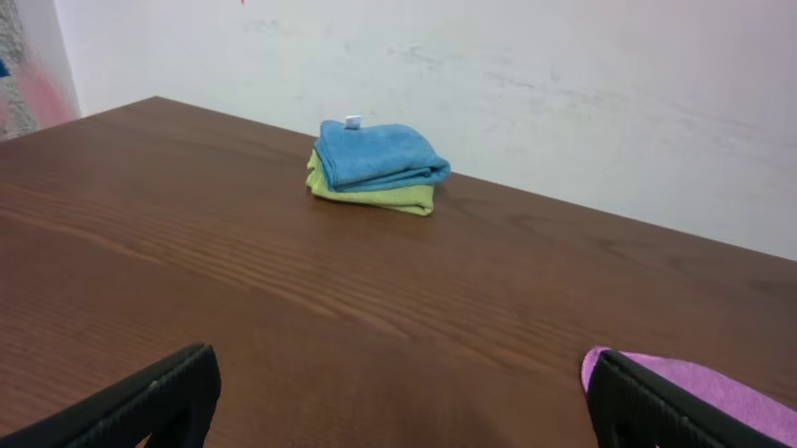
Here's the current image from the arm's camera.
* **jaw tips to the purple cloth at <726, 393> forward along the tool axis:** 16 centimetres
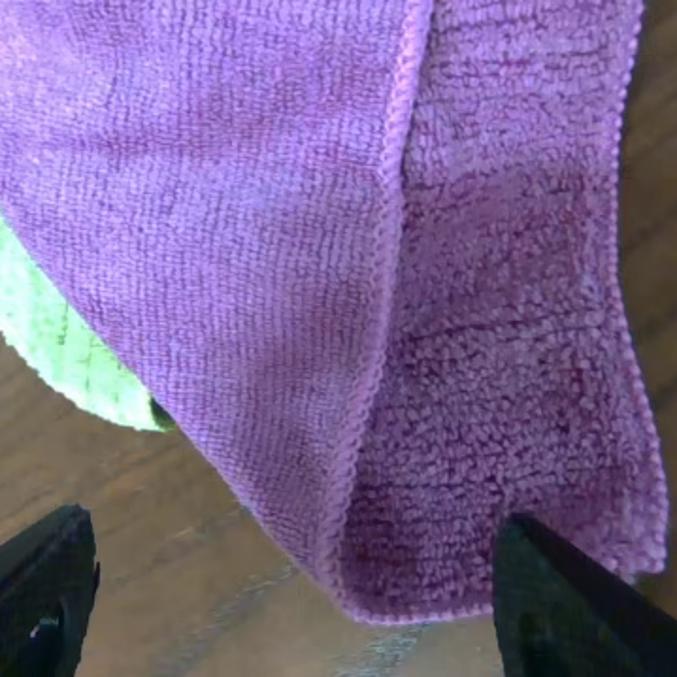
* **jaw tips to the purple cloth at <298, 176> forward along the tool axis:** 5 centimetres
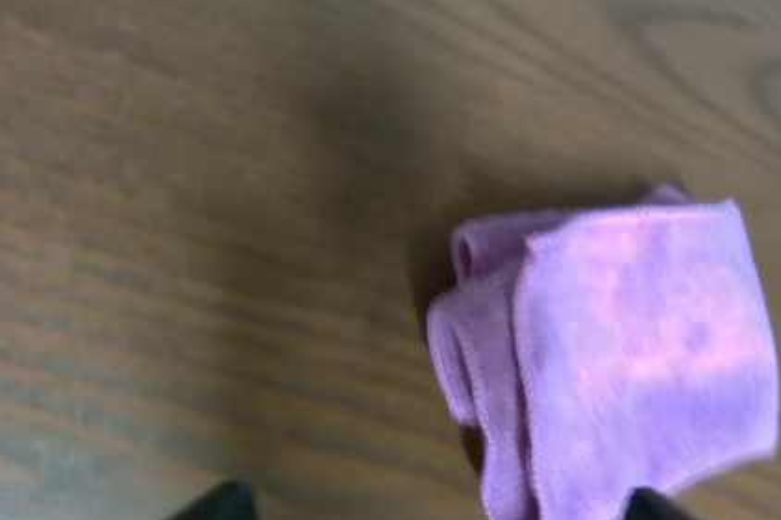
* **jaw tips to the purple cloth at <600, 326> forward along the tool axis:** 12 centimetres
